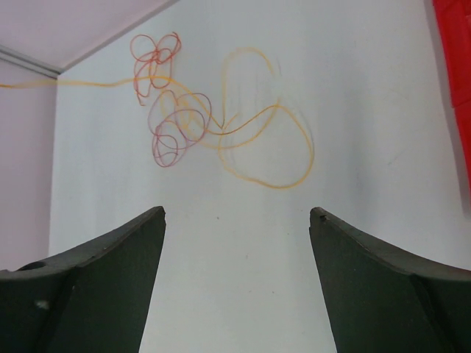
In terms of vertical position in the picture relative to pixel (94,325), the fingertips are further up.
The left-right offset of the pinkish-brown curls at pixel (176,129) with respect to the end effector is 11.8cm to the left.
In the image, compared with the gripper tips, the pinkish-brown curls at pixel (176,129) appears higher.
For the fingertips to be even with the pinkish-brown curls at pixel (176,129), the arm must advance 34.3cm.
